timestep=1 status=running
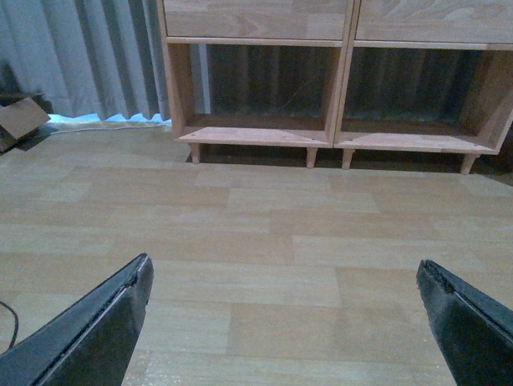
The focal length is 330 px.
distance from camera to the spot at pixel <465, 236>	0.949 m.
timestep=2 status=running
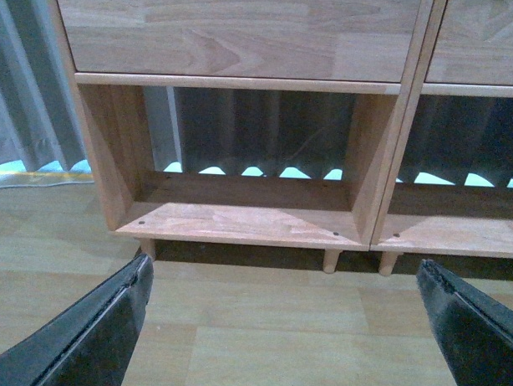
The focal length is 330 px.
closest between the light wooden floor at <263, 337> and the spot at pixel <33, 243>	The light wooden floor at <263, 337>.
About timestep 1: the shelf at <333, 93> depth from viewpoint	1.199 m.
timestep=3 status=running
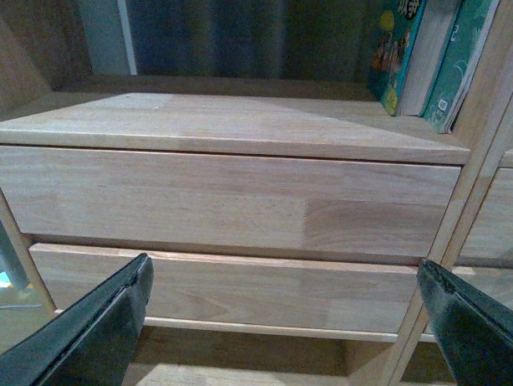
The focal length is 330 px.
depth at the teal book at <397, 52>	0.447 m.
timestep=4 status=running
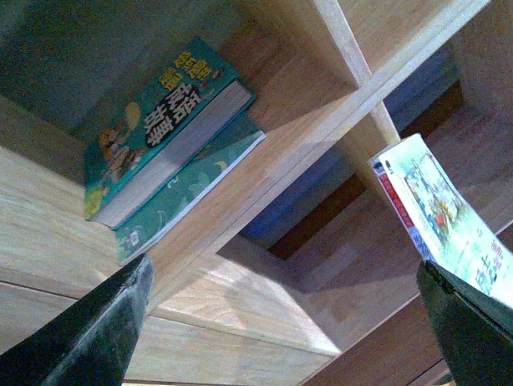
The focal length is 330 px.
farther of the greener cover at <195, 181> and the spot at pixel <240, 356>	The spot at pixel <240, 356>.
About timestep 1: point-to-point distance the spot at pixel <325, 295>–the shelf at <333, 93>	0.743 m.
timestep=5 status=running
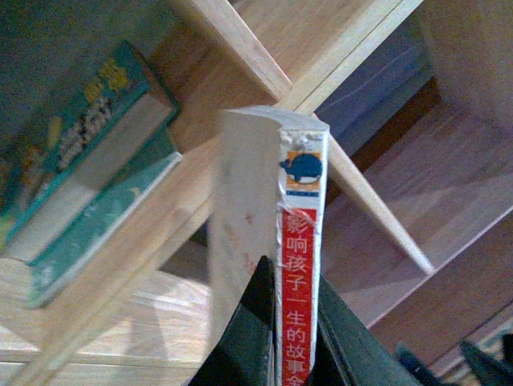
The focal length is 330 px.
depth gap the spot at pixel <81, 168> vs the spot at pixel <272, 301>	0.258 m.
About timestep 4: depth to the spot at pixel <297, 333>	0.659 m.
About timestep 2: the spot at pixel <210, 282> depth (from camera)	0.781 m.
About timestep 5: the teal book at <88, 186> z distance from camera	0.351 m.
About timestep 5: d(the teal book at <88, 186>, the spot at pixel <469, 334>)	0.912 m.
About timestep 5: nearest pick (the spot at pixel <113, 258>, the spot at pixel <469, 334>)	The spot at pixel <113, 258>.
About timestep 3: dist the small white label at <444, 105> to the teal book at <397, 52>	0.105 m.
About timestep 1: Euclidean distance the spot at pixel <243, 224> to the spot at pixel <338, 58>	0.644 m.
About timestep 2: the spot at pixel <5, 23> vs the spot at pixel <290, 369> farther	The spot at pixel <5, 23>.
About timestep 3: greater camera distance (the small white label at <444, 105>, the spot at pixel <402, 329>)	The spot at pixel <402, 329>.
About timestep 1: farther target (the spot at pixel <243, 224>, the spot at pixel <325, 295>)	The spot at pixel <243, 224>.
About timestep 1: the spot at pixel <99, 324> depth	0.072 m.
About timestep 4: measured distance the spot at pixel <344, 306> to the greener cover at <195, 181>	0.620 m.
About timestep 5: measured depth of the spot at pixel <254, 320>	0.072 m.
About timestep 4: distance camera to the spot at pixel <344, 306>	0.841 m.
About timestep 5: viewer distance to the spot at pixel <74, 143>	0.357 m.
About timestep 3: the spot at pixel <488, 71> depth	0.334 m.
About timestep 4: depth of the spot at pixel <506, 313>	0.076 m.
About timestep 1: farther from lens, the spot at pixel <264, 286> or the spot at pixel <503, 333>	The spot at pixel <264, 286>.
